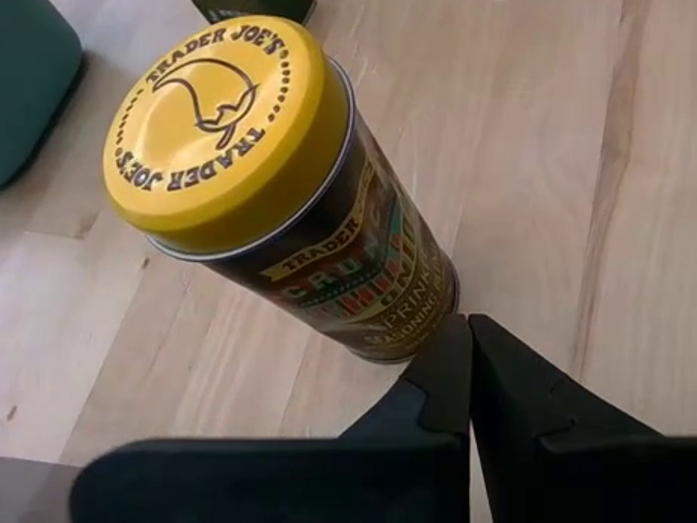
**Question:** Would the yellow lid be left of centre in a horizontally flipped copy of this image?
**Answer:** no

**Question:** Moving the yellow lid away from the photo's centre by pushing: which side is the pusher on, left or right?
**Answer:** right

